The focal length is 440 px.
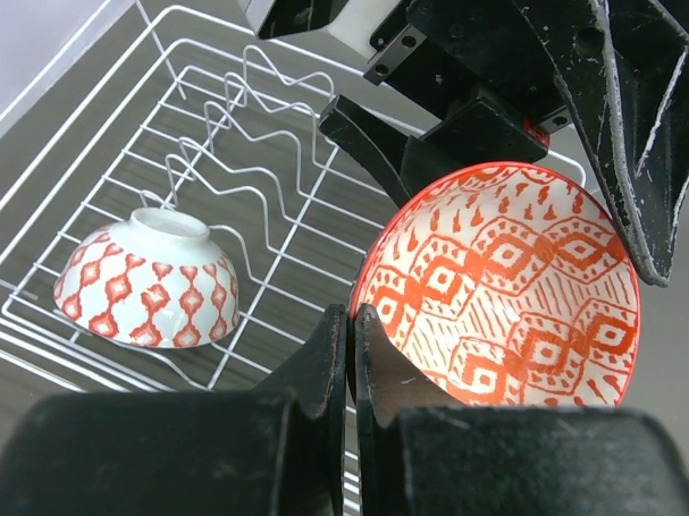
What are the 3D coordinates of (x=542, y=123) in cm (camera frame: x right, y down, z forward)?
(9.3, -6.3, 20.6)

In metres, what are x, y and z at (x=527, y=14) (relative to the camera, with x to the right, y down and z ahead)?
(0.057, -0.076, 0.137)

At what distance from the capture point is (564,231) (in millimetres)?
169

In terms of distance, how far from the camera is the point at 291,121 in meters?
0.43

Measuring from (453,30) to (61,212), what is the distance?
355mm

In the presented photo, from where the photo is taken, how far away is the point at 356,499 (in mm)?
314

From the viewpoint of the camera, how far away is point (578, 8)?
0.421 feet

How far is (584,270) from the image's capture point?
0.17 metres

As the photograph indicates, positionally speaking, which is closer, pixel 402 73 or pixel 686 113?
pixel 686 113

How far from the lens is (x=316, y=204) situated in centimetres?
39.2

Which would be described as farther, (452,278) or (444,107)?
(444,107)

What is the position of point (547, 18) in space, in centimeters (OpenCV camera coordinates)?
(6.2, -7.3, 13.4)

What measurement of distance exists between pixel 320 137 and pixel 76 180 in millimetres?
220

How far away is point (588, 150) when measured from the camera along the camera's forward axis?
14.1cm

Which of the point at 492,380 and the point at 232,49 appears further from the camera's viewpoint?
the point at 232,49

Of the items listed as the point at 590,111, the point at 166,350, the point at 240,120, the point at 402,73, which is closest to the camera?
the point at 590,111

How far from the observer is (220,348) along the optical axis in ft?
1.11

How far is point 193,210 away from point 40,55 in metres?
0.22

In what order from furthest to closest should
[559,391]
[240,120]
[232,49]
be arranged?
1. [232,49]
2. [240,120]
3. [559,391]

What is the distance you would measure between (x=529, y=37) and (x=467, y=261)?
8.9 cm

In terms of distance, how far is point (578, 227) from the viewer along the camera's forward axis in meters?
0.17

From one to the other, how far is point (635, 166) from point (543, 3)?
58mm
